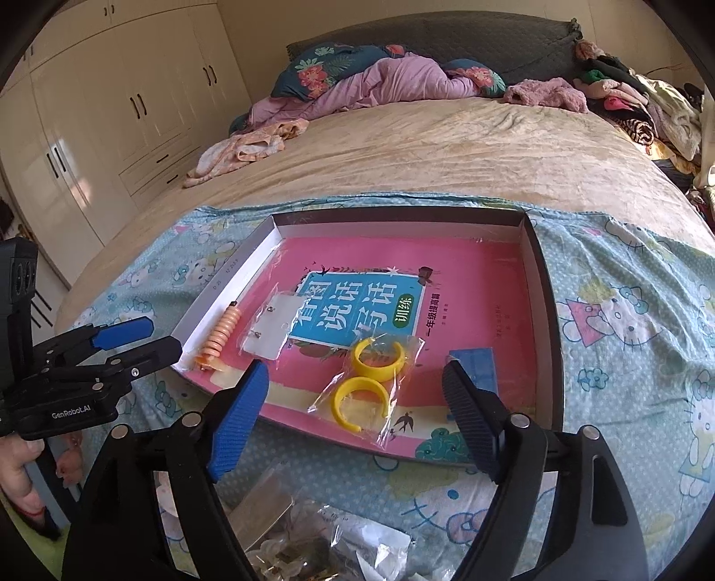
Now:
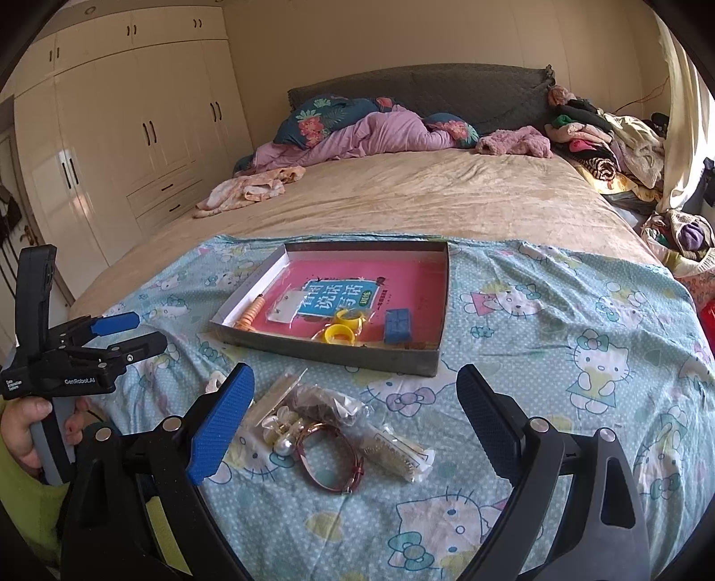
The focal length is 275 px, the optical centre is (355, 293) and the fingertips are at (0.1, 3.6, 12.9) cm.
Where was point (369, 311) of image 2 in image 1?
[412, 341]
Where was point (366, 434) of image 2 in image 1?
out of view
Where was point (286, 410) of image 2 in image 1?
[275, 545]
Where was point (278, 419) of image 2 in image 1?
[264, 556]
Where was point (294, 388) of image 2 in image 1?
[286, 510]
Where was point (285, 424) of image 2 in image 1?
[275, 565]
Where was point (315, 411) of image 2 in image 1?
[323, 558]
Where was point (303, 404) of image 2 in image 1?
[303, 536]
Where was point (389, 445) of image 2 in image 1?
out of view
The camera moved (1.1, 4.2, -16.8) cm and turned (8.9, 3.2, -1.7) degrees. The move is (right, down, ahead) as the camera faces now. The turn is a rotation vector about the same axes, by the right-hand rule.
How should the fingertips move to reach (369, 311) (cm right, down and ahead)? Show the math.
In image 1: (412, 341)
Lens distortion: small
With the camera's turn undone = (412, 341) rotated by (-8.9, -3.2, 1.7) degrees = (396, 387)
Parallax in y = 387 - 311 = 76 px
Pixels from centre = 387 - 293 = 94 px
Depth = (focal length * move down - pixels from centre * move ahead) / parallax = (275 * 4.2 - 94 * (-16.8)) / 76 = (1155 - (-1579.2)) / 76 = 2734.2 / 76 = 36.0 cm
Right of the camera = (x - centre x) * depth / focal length = (369 - 355) * 36.0 / 275 = 1.8 cm
Down from the camera = (y - centre y) * depth / focal length = (311 - 293) * 36.0 / 275 = 2.4 cm
From the fingertips = (right, down, depth) - fingertips = (1.8, 2.4, 36.0) - (0.1, 3.6, 12.9) = (1.7, -1.2, 23.1) cm
Between the fingers? no
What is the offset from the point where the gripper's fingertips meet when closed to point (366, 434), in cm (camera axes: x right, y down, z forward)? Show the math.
In image 1: out of view, so can't triangulate
Depth ~ 22.2 cm
Right of the camera ~ 1.0 cm
Down from the camera ~ 12.5 cm
From the fingertips = (right, down, depth) - fingertips = (1.0, 12.5, 22.2) - (0.1, 3.6, 12.9) = (0.9, 8.9, 9.3) cm
Between the fingers? no
